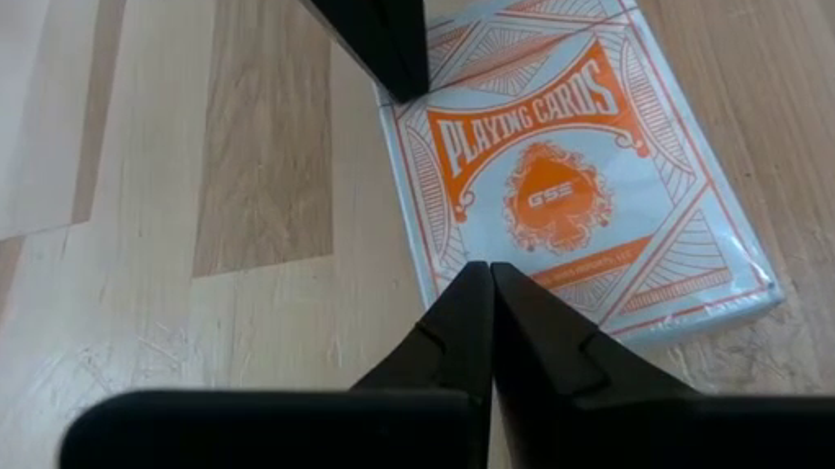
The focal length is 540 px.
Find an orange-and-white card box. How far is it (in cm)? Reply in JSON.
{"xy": [562, 182], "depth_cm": 11.4}
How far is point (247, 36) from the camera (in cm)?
16.2
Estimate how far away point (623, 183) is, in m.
0.110
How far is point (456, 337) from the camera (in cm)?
7.2
